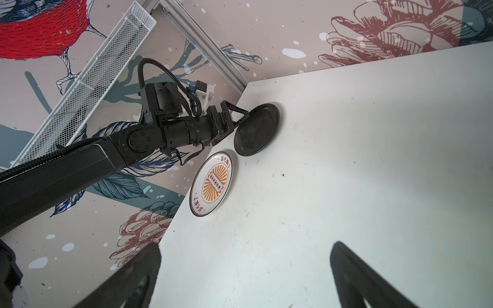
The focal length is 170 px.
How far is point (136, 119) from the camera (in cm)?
52.2
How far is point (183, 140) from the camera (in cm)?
36.3
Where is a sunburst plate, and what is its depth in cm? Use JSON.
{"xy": [211, 184], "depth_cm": 49.4}
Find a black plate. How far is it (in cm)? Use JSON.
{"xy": [257, 129], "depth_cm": 46.2}
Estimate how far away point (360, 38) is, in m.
0.33
